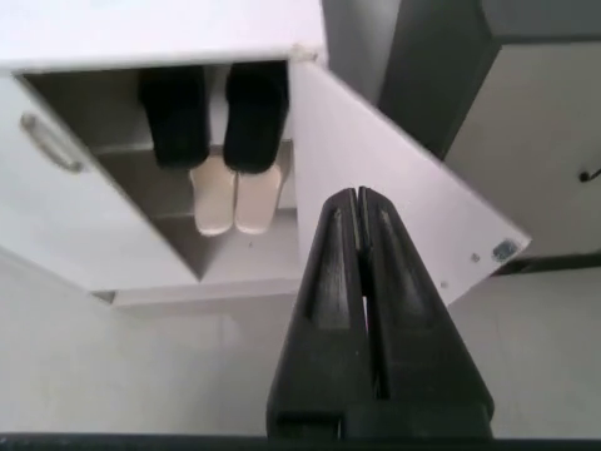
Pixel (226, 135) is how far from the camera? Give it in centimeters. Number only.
61.2

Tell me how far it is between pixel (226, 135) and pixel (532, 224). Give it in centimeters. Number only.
63.6

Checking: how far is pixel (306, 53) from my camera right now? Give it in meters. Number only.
0.392

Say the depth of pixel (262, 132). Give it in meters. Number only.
0.600

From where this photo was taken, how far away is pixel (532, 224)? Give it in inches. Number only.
31.9

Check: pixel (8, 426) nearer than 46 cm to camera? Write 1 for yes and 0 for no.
0

